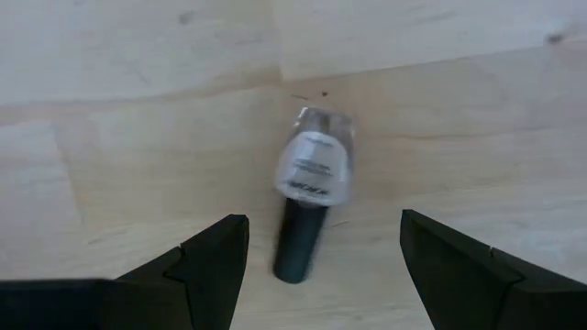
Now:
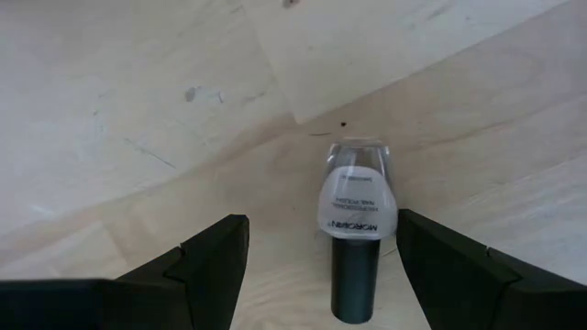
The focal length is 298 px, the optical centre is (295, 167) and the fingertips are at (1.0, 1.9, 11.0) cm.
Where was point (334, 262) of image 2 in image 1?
[282, 223]
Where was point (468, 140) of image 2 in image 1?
[428, 142]
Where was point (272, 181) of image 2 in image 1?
[241, 129]
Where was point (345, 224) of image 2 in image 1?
[299, 184]
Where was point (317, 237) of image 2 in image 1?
[268, 194]
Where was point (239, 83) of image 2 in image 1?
[238, 25]
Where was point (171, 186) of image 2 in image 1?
[138, 105]
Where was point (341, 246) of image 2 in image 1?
[293, 207]
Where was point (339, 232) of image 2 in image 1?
[293, 192]
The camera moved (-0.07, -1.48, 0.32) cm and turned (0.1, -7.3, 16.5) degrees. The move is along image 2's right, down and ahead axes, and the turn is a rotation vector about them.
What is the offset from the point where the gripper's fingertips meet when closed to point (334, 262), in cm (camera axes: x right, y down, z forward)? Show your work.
In image 1: (282, 223)
Lens distortion: small
Corrected for the turn = (282, 223) rotated by (-0.1, 7.3, -16.5) degrees = (336, 220)
Shift in y = 220 - 262 = -42 px
Pixels from centre = 220 - 167 = 53 px
Depth = (focal length * move down - pixels from centre * move ahead) / shift = (298 * (-1.48) - 53 * 0.32) / (-42) = (-441.04 - 16.96) / (-42) = -458 / (-42) = 10.9 cm
Right of the camera = (x - centre x) * depth / focal length = (334 - 295) * 10.9 / 298 = 1.4 cm
Down from the camera = (y - centre y) * depth / focal length = (262 - 167) * 10.9 / 298 = 3.5 cm
Offset = (right, down, depth) - fingertips = (1.4, 3.5, 10.9) - (1.0, 1.9, 11.0) = (0.4, 1.6, -0.1) cm
Would closing now pinch that exact spot? maybe
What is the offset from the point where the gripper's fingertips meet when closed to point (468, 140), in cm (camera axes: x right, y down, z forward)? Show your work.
In image 1: (428, 142)
Lens distortion: small
Corrected for the turn = (428, 142) rotated by (-0.1, 7.3, -16.5) degrees = (462, 96)
Shift in y = 96 - 140 = -44 px
Pixels from centre = 96 - 167 = -71 px
Depth = (focal length * move down - pixels from centre * move ahead) / shift = (298 * (-1.48) - (-71) * 0.32) / (-44) = (-441.04 - (-22.72)) / (-44) = -418.32 / (-44) = 9.5 cm
Right of the camera = (x - centre x) * depth / focal length = (468 - 295) * 9.5 / 298 = 5.5 cm
Down from the camera = (y - centre y) * depth / focal length = (140 - 167) * 9.5 / 298 = -0.9 cm
Offset = (right, down, depth) - fingertips = (5.5, -0.9, 9.5) - (1.0, 1.9, 11.0) = (4.5, -2.8, -1.5) cm
Would closing now pinch that exact spot? no
